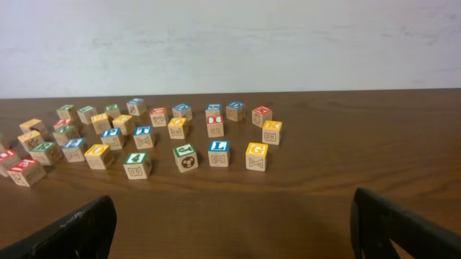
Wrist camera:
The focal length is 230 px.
1. Is the gripper going to be short of the red-faced cube at 26,172 even after moving 110 millimetres in the direction it points?
yes
2. side-to-side offset of the red-faced cube at 26,172 from fingertips
(Unit: mm)
left: 308
